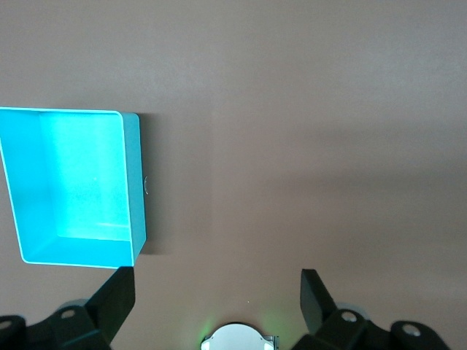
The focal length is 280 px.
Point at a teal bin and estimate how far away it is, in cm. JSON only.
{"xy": [71, 162], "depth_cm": 63.2}
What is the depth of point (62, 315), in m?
0.105
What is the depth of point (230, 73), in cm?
56.6
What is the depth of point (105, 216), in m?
0.662
